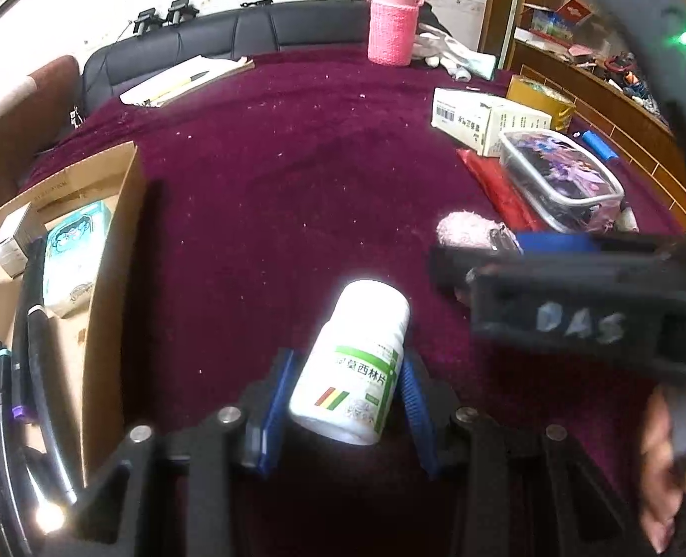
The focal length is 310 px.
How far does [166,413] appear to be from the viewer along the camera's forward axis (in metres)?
0.108

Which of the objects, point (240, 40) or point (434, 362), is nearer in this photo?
point (434, 362)

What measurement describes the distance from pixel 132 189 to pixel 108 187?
6.0 centimetres

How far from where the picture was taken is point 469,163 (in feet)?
0.728

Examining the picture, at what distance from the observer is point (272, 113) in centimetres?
28.2

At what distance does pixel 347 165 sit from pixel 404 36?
14.57 inches

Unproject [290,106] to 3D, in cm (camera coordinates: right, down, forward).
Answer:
(-5.9, -18.7, 29.3)

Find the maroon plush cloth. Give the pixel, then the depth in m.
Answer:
[275,179], 0.208 m

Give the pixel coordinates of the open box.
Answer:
[115, 218]

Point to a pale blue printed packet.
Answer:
[75, 253]

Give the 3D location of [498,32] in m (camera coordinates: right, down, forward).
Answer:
(0.819, -1.311, 1.072)

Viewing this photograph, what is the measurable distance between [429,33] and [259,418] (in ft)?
1.985

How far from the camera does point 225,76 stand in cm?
38.3

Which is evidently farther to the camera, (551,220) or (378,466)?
(551,220)

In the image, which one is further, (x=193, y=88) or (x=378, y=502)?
(x=193, y=88)

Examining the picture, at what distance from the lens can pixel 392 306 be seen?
0.116 metres

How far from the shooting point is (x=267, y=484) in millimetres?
96

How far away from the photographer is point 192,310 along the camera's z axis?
0.462 feet

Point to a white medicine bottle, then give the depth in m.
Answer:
(354, 368), 0.095 m

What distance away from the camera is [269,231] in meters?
0.176
